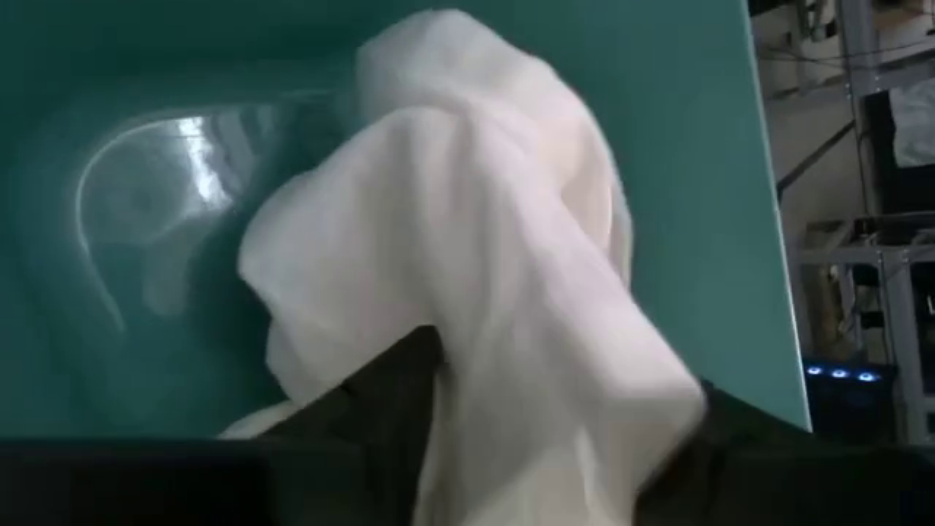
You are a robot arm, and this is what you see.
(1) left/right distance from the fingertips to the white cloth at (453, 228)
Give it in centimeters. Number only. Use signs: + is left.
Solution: 1.3
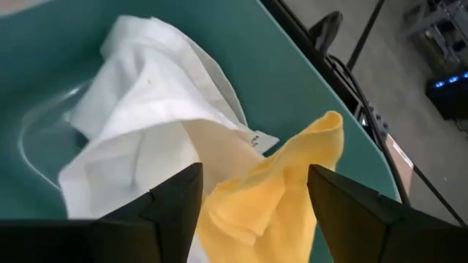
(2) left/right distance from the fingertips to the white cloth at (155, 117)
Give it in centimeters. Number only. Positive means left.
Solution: 4.9
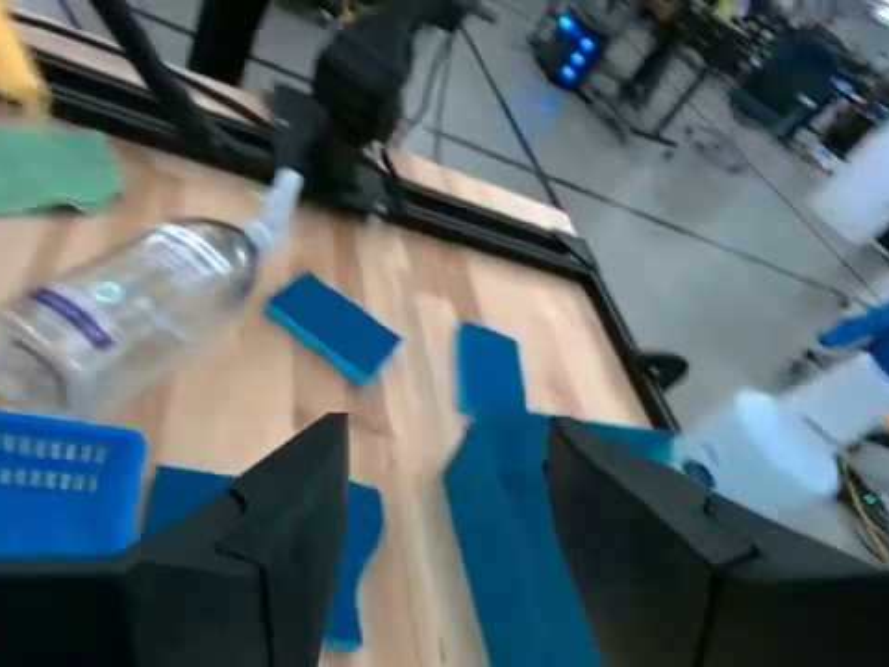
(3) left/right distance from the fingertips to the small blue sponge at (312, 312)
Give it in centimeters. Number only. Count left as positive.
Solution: 8.0
